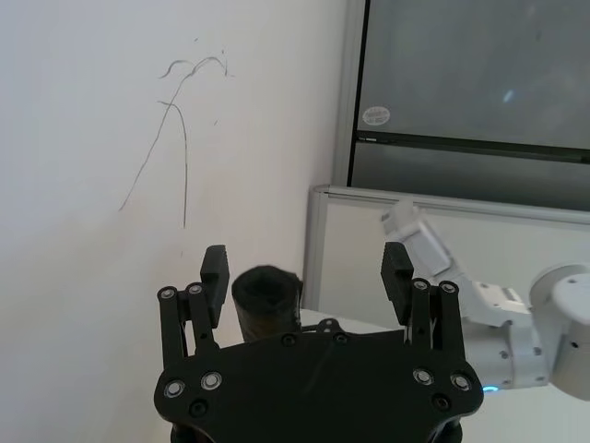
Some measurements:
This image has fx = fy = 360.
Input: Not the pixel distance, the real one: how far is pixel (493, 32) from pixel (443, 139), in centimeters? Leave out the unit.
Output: 29.0
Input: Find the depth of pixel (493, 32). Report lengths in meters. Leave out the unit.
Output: 0.935
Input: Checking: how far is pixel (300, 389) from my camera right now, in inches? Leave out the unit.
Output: 4.5
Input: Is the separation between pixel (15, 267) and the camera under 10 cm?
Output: no
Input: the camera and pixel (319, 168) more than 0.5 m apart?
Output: yes
